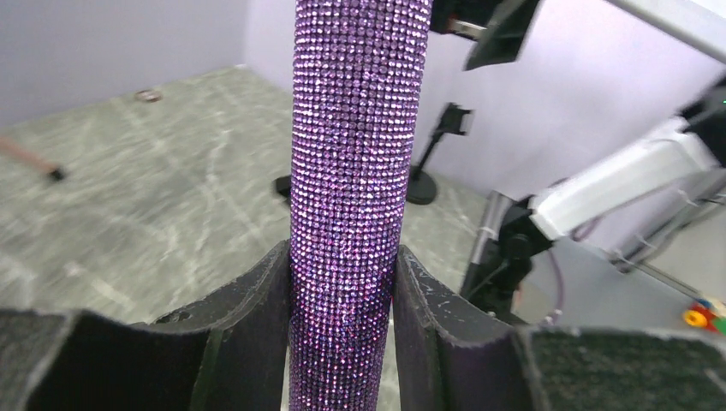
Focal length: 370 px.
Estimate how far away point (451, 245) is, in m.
0.661
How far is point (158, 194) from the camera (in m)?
0.537
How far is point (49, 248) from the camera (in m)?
0.425
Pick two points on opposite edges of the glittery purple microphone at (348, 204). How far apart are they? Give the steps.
Actual span ~ 3.5 cm
Opposite edges: (292, 202), (403, 206)
Span in the image = sqrt((403 - 292)**2 + (206 - 202)**2) = 111 px
